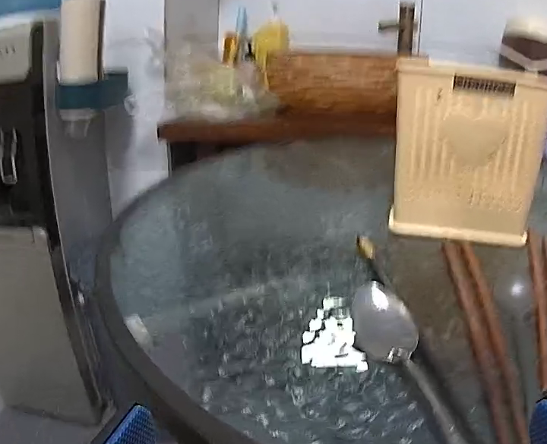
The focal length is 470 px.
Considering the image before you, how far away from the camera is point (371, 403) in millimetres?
226

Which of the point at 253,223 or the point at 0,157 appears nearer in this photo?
the point at 253,223

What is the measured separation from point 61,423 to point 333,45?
129.9 cm

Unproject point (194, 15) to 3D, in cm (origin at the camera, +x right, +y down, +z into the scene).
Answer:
(-22.2, -54.2, 113.3)

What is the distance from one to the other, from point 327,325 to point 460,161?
19.7 centimetres

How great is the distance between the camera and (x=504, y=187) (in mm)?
381

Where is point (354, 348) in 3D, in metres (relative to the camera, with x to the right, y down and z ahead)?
(0.048, 0.076, 0.270)

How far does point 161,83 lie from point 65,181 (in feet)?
0.999

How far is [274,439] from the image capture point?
0.205 metres

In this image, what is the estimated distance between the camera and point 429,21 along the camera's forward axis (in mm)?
1227

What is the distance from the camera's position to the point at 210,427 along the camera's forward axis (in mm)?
210

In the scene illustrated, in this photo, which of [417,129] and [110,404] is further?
[110,404]

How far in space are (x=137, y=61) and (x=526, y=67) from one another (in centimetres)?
89.4

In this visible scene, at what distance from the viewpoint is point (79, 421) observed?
1.063 metres

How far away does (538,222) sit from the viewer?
0.455m

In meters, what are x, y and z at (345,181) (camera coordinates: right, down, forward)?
(0.089, -0.052, 0.580)

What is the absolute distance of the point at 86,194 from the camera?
1.023 m

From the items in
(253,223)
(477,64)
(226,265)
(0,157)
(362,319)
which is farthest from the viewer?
(477,64)

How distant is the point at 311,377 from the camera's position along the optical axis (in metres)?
0.248

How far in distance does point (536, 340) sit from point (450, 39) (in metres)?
1.211

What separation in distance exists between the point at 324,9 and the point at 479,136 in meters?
1.059

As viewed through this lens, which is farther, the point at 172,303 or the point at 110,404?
the point at 110,404

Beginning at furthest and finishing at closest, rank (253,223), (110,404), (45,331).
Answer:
(110,404) → (45,331) → (253,223)
